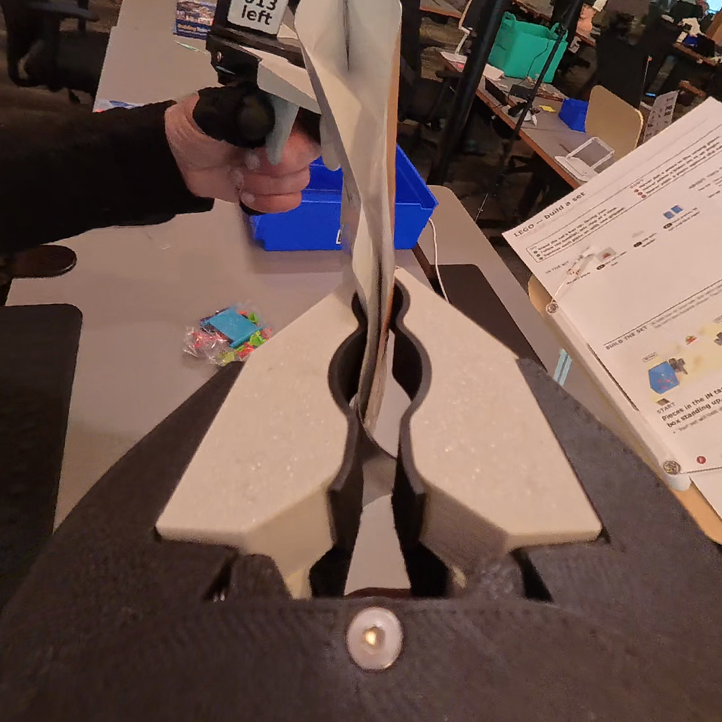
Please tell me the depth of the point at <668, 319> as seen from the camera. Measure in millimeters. Estimated at 443 millimeters.
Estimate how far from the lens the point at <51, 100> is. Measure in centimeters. I'd estimate 272.7 centimeters.
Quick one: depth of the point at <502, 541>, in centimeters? About 6.5 centimeters.
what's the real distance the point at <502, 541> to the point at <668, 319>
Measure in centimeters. I get 47.8 centimeters.
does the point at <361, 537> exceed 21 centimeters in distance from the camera Yes
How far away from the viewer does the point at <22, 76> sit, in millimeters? That's 2025 millimeters.
